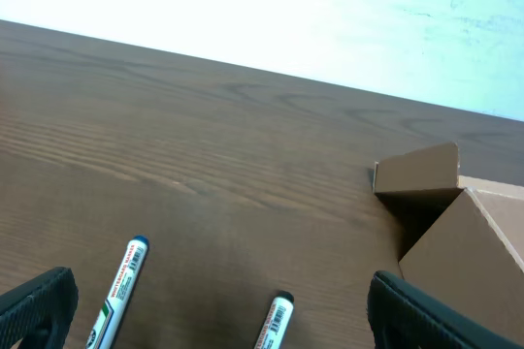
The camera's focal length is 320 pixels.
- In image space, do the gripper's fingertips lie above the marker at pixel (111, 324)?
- yes
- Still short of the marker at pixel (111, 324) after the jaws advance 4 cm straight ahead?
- yes
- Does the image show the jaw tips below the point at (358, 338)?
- no
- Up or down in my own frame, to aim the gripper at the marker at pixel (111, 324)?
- down
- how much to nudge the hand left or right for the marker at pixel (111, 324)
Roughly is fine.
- left by 7 cm
